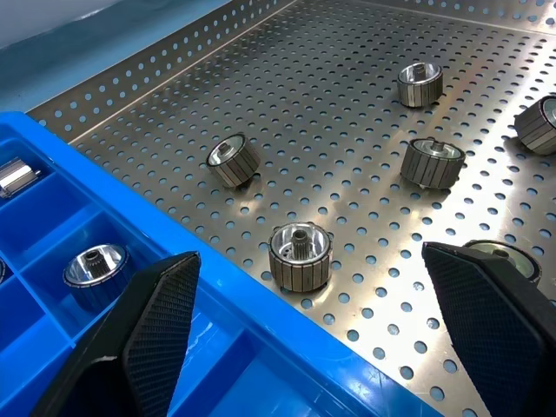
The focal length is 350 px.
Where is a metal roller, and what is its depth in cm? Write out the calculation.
Position in the image: (300, 247)
Edges: (300, 222), (300, 291)
Span in pixels = 291 - 222 = 69 px
True span ≈ 4.3 cm
Depth = focal length × true span / span in pixels = 350 × 4.3 / 69 = 21.8 cm
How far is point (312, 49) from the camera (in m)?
0.37
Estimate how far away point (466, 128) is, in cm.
27.3
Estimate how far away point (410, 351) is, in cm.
17.4
